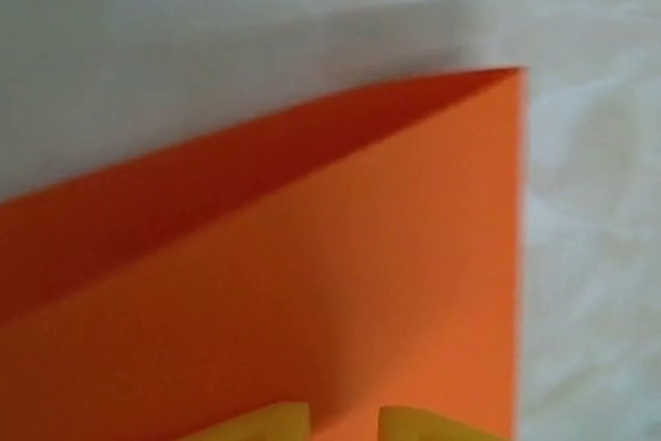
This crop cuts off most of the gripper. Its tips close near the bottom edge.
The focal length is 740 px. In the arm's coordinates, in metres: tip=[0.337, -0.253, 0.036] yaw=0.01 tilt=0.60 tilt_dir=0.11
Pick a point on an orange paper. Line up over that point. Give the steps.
Orange paper: at (317, 253)
Going straight down, the gripper lands at: (332, 424)
Offset right in the picture: about -0.002 m
Offset up in the picture: about 0.025 m
Picture right, in the arm's axes = (cos(yaw), sin(yaw)) = (cos(0.01), sin(0.01)) = (1.000, 0.010)
Picture up, in the arm's axes = (-sin(yaw), cos(yaw)) = (-0.010, 1.000)
Move = offset right * picture right + offset up * picture up = -0.002 * (1.000, 0.010) + 0.025 * (-0.010, 1.000) = (-0.002, 0.025) m
Goal = tip + move = (0.337, -0.253) + (-0.002, 0.025) = (0.335, -0.228) m
Length of the move = sqrt((-0.002)^2 + 0.025^2) = 0.025 m
Lined up before the move (within 0.02 m)? 0.025 >= 0.02, so no
